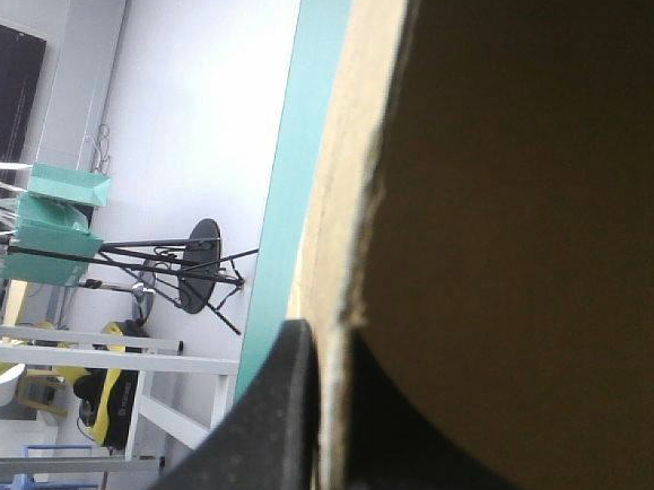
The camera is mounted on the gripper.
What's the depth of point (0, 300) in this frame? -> 377 centimetres
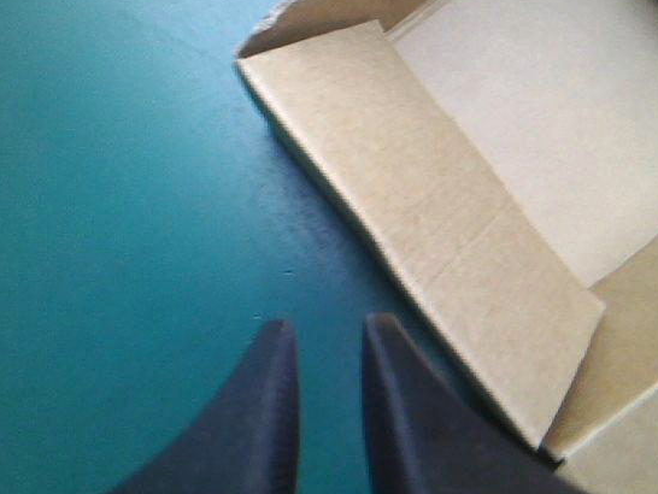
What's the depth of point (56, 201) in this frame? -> 32 centimetres
